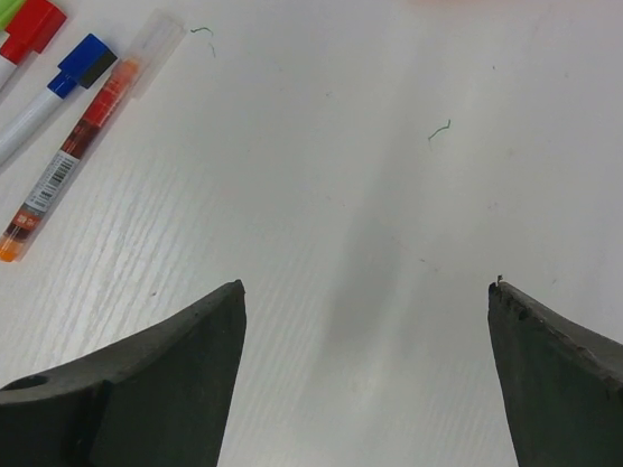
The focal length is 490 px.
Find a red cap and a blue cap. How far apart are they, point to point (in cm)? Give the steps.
Red cap: pixel (35, 25), depth: about 22.6 cm
Blue cap: pixel (91, 58), depth: about 22.7 cm
Gap in the image plane: about 3.0 cm
Depth gap = 22.7 - 22.6 = 0.1 cm
Distance = sqrt(gap in the image plane^2 + depth gap^2) = sqrt(3.0^2 + 0.1^2) = 3.0 cm
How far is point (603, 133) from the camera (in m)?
0.28
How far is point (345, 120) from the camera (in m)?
0.26
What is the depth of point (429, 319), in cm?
26.0
